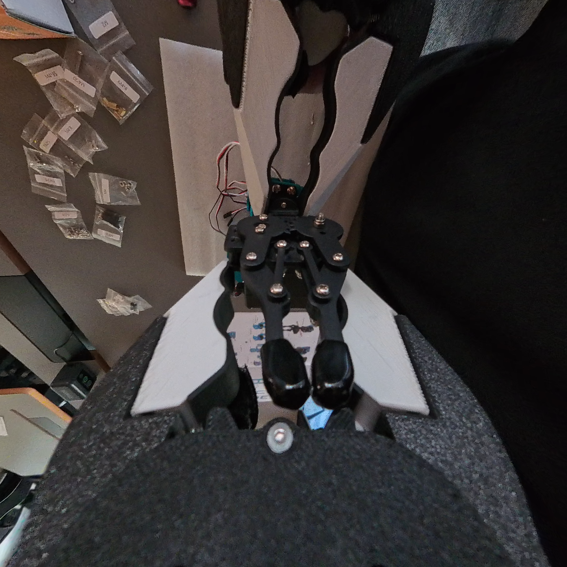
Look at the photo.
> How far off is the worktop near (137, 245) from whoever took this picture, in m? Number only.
0.400
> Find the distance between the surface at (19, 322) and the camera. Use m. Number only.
0.483
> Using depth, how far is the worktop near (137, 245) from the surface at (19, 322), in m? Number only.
0.334
